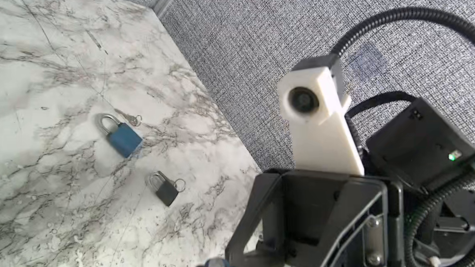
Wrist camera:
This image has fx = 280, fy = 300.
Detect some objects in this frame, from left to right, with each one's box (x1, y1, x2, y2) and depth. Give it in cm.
blue padlock: [100, 114, 142, 158]; 41.5 cm
black padlock: [149, 171, 186, 206]; 42.8 cm

